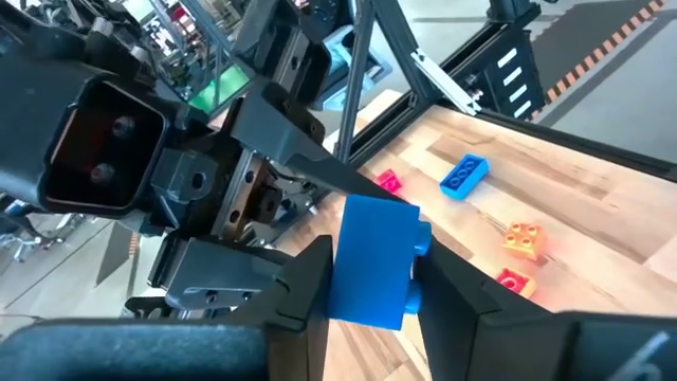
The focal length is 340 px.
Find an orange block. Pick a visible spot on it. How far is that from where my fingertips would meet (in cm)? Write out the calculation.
Where the fingertips would meet: pixel (372, 253), depth ≈ 11.0 cm
Orange block: pixel (525, 238), depth ≈ 36.1 cm
Ahead = object depth − fingertip depth = 36.1 − 11.0 = 25.1 cm
Right of the fingertips ≈ 18.5 cm
Down from the fingertips ≈ 2.9 cm
Total distance = √(ahead² + right² + down²) = √(25.1² + 18.5² + 2.9²) = 31.3 cm
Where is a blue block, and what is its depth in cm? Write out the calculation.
Location: (384, 237)
Edges: (369, 325), (391, 201)
Size in the image = √((391 − 369)² + (325 − 201)²) = 126 px
Actual size ≈ 3.3 cm
Depth = focal length × actual size ÷ size in the image = 340 × 3.3 ÷ 126 = 8.9 cm
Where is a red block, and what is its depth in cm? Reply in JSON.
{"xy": [391, 180], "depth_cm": 56.0}
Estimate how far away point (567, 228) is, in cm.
36.6
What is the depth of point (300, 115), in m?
0.160
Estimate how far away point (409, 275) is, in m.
0.090
